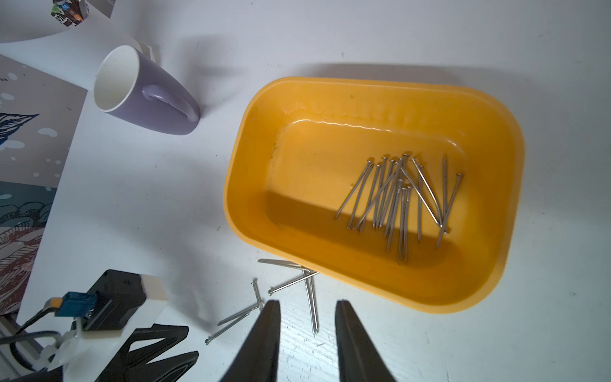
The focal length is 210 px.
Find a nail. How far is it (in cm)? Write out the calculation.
Position in the image: (370, 162)
Edge pixels: (333, 218), (370, 160)
Size in the image = √((370 - 333)² + (218 - 160)²) = 69 px
Actual size ≈ 7.4 cm
Distance = focal length × actual size / size in the image = 210 × 7.4 / 69 = 22.5 cm
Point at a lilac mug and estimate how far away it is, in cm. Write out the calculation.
Position in the image: (138, 93)
Edge pixels: (129, 121), (165, 71)
Size in the image = √((165 - 129)² + (121 - 71)²) = 62 px
Actual size ≈ 7.4 cm
Distance = focal length × actual size / size in the image = 210 × 7.4 / 62 = 25.1 cm
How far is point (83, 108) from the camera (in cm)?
45.0
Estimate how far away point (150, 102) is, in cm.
25.9
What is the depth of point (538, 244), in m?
0.190
